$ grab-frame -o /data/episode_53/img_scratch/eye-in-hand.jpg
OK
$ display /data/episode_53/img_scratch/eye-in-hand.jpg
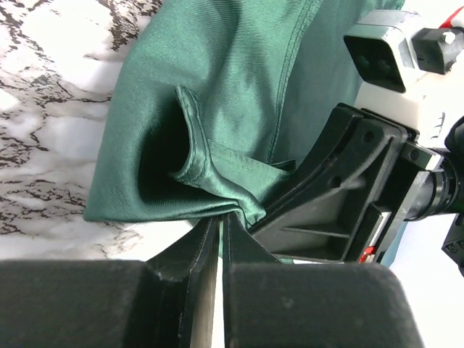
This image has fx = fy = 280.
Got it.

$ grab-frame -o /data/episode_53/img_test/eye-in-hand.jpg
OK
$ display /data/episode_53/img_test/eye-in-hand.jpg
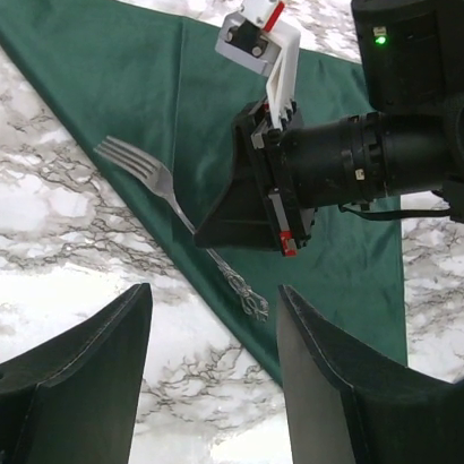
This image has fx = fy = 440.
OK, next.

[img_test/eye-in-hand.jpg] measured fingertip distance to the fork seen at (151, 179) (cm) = 25.3
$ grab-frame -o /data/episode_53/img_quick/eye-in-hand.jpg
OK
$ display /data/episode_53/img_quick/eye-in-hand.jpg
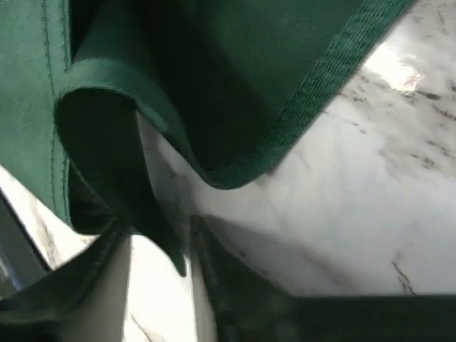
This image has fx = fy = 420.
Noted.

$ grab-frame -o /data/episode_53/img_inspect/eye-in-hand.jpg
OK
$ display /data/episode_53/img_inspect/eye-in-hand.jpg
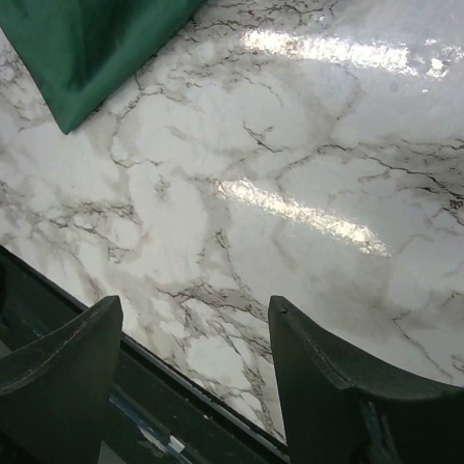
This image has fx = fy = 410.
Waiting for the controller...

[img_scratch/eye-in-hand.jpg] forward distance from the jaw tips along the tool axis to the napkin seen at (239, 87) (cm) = 6.0
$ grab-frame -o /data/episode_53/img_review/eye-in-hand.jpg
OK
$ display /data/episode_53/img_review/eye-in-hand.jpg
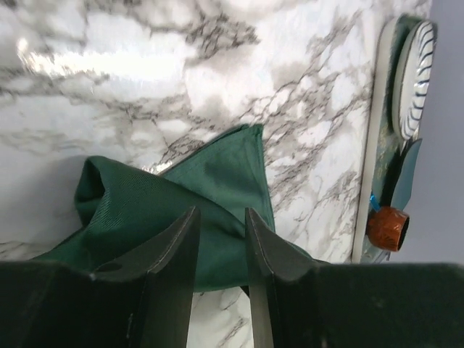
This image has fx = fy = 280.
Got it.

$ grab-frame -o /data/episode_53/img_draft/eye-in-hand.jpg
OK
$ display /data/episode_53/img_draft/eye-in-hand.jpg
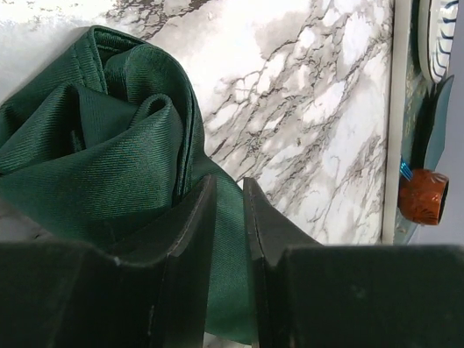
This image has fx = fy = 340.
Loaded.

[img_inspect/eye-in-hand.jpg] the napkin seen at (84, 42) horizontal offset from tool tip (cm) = left 8.2
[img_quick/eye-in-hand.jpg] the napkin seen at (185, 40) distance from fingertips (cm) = 6.4
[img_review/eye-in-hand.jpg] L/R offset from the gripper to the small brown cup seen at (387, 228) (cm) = right 27.6
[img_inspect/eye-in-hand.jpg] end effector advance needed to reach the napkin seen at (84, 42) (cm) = 21.8
